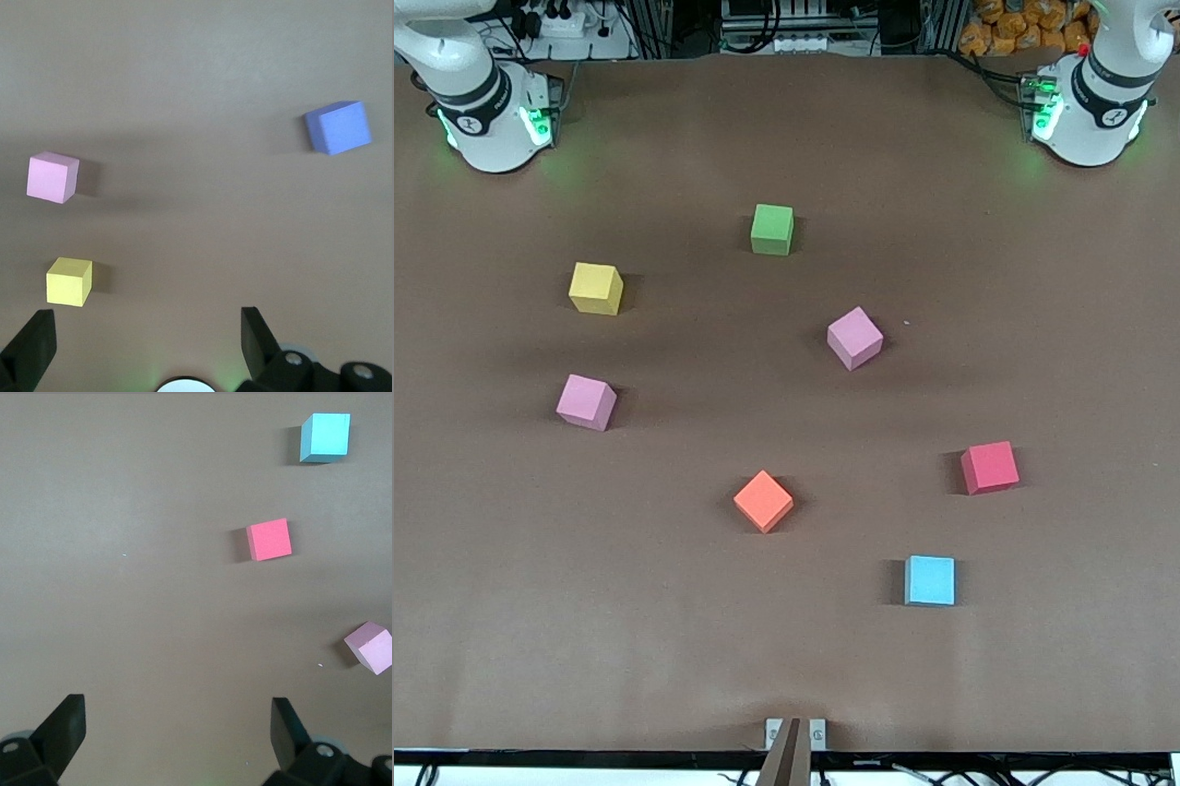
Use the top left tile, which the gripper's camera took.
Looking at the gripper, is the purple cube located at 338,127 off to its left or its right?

Right!

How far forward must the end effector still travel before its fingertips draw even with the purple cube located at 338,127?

Estimated 29 cm.

